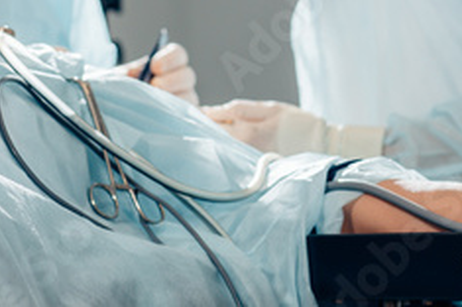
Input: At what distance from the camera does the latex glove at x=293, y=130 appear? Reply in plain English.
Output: It's about 6.3 feet away.
